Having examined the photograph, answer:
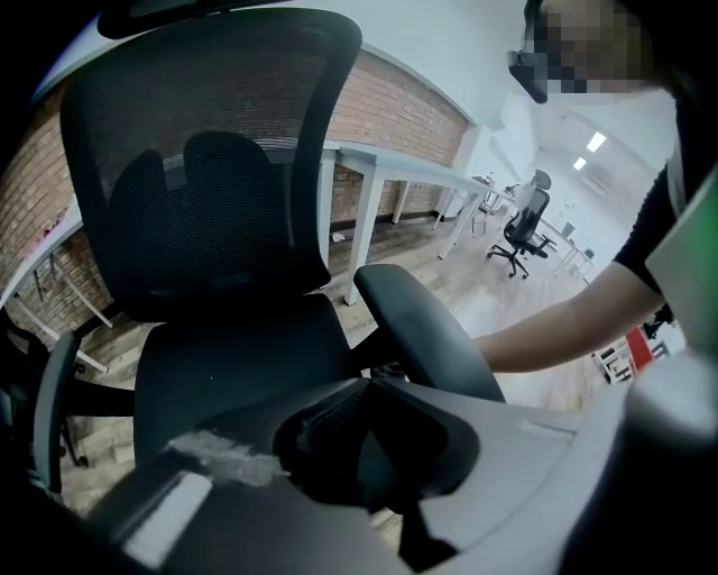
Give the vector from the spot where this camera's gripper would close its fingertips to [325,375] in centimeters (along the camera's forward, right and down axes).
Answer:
(16.8, -8.3, 9.1)

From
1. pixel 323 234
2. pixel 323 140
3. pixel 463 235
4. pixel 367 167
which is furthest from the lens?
pixel 463 235

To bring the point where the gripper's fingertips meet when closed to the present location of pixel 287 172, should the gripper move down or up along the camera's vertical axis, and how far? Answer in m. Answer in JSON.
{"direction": "up", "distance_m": 0.233}

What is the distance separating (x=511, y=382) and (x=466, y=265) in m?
1.174

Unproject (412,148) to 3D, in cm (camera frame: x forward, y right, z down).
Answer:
(131.1, 42.8, -141.0)

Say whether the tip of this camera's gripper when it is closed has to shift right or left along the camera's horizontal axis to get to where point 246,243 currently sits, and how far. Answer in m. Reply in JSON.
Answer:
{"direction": "left", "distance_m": 0.208}

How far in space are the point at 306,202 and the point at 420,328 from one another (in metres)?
0.247

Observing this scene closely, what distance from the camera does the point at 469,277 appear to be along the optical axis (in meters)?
1.471

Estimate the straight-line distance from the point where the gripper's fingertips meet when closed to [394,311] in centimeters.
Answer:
7.8

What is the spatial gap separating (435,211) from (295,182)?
258.0 centimetres

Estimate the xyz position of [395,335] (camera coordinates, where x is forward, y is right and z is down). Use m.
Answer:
(0.162, 0.027, 0.040)

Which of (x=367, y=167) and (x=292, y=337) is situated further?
(x=367, y=167)

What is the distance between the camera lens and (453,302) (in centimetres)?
120.9

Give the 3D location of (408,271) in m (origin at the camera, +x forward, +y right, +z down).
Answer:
(1.337, 0.331, -0.186)

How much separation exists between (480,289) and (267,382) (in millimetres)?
1686

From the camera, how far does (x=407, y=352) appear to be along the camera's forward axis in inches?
5.92

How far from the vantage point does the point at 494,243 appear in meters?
2.314

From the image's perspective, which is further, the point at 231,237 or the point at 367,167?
the point at 367,167

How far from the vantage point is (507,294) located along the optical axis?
1453 millimetres

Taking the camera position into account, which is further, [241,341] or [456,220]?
[456,220]

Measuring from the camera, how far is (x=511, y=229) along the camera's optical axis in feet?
5.100

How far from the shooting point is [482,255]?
1888mm

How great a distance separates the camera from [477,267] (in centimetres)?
164.6

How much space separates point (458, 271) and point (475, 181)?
0.822m

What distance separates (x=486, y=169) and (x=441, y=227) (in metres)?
1.412

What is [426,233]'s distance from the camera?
6.197 feet

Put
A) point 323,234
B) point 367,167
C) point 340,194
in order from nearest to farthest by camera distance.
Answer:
point 367,167 → point 323,234 → point 340,194
